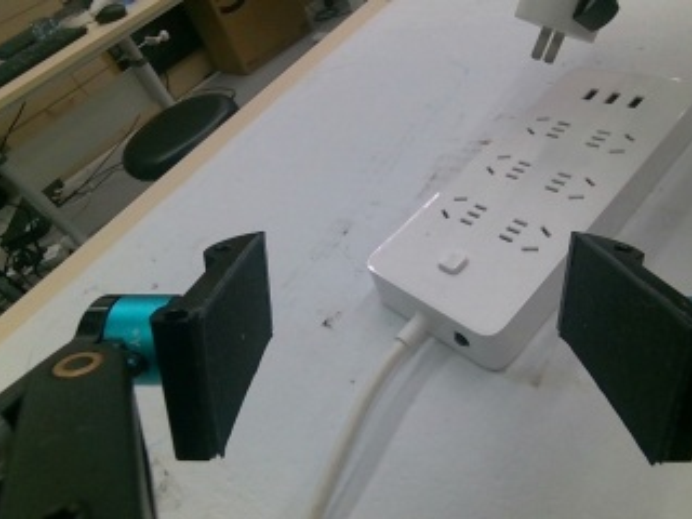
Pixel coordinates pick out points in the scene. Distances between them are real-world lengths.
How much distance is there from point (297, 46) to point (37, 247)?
1654 millimetres

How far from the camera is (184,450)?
79 millimetres

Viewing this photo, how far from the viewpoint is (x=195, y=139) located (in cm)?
107.2

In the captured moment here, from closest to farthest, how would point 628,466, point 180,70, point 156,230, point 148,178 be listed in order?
point 628,466 → point 156,230 → point 148,178 → point 180,70

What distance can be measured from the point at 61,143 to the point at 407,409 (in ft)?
5.90

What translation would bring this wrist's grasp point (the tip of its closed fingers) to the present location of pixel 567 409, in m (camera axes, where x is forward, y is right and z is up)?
(0.083, 0.079, -0.057)

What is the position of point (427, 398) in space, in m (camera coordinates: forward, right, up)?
(0.221, 0.039, -0.066)

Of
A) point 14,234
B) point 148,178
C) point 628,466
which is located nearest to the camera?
point 628,466

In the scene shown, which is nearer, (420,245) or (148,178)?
(420,245)

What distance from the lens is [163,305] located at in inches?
3.17

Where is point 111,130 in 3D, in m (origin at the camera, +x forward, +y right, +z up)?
(1.754, -0.850, 0.468)

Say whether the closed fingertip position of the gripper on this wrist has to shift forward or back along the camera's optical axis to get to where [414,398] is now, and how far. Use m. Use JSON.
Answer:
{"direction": "forward", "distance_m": 0.111}

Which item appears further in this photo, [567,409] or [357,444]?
[357,444]

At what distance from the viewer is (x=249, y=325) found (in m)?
0.10

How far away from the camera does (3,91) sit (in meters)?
1.15

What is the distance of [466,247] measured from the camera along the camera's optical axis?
0.781 feet

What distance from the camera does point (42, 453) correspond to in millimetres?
53

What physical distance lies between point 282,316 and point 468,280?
12.1 centimetres

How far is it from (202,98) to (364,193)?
39.94 inches

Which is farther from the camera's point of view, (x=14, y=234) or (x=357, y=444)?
(x=14, y=234)

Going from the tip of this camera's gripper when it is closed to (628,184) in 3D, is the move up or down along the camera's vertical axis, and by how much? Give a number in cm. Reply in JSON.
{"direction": "up", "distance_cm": 4.6}

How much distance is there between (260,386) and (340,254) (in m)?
0.10

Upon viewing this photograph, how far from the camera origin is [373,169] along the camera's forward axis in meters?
0.36

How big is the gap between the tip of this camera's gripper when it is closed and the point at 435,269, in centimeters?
12.5

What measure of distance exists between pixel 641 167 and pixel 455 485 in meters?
0.19

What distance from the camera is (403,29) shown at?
21.21 inches

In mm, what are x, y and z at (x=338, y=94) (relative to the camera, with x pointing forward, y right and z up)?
(475, -7, 167)
